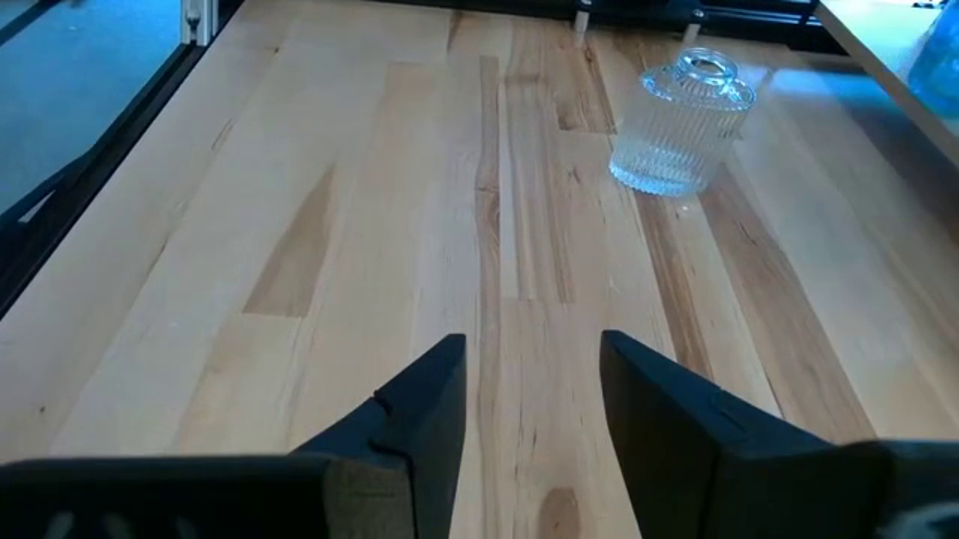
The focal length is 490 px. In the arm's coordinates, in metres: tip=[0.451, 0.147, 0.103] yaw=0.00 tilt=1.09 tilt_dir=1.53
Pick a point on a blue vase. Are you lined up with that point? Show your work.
Blue vase: pixel (934, 75)
Where the gripper would land if lowered straight down: (495, 500)
Gap right in the picture ≈ 0.307 m
Gap up in the picture ≈ 0.269 m
Picture right, in the arm's axes = (cos(yaw), sin(yaw)) = (cos(0.00), sin(0.00)) = (1.000, 0.000)
Picture up, in the arm's axes = (-sin(yaw), cos(yaw)) = (0.000, 1.000)
Move = gap right × picture right + gap up × picture up = 0.307 × (1.000, 0.000) + 0.269 × (0.000, 1.000) = (0.307, 0.269) m
Goal = tip + move = (0.451, 0.147) + (0.307, 0.269) = (0.758, 0.416) m
Distance to move = √(0.307² + 0.269²) = 0.408 m
Lined up (within 0.02 m)? 0.408 ≥ 0.02, so no
